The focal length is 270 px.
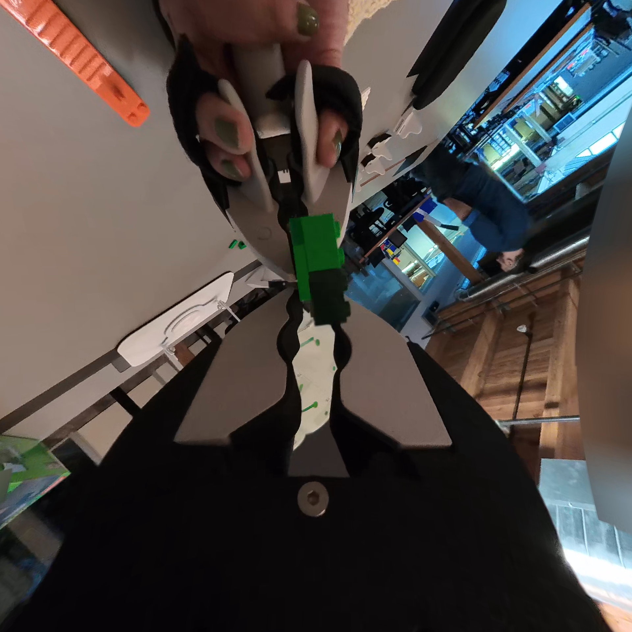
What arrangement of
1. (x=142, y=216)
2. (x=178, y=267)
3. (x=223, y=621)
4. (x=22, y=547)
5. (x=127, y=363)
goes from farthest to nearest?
(x=22, y=547) → (x=127, y=363) → (x=178, y=267) → (x=142, y=216) → (x=223, y=621)

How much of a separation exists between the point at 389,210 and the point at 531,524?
16.815ft

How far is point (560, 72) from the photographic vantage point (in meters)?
4.331

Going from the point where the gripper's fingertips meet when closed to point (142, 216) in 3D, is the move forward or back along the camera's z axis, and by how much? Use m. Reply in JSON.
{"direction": "forward", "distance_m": 0.092}

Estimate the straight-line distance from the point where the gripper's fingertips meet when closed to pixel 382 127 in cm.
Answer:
62.2

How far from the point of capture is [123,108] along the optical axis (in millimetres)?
149

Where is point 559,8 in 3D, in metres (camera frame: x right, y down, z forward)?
(1.727, -2.178, 1.879)

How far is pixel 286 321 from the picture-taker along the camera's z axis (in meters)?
0.103

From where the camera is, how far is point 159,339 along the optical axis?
0.489 meters

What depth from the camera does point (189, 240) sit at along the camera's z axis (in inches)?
12.60

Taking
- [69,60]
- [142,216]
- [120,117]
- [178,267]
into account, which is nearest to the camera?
[69,60]

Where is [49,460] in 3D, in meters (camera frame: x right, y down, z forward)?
(-0.411, 0.223, 0.409)

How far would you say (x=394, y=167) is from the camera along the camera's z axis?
3.460 ft

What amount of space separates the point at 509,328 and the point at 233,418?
18.692 feet

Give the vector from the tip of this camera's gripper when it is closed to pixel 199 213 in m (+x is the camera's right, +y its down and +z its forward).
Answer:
(-0.129, -0.103, 0.150)

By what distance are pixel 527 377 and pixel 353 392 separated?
447.7 centimetres

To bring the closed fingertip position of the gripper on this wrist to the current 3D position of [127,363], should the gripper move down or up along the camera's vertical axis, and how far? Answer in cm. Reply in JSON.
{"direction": "down", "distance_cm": 9.4}

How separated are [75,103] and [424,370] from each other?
214mm

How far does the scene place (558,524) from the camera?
1409 millimetres

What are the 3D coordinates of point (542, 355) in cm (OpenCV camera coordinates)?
(307.3, 54.2, 359.5)

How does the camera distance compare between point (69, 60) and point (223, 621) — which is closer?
point (223, 621)

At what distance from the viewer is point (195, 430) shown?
6.5 centimetres

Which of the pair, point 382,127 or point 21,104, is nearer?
point 21,104

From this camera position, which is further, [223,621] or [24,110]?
[24,110]

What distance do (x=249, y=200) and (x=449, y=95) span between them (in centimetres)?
102.6

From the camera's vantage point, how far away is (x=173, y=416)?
0.223 ft

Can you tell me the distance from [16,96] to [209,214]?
18.8 cm
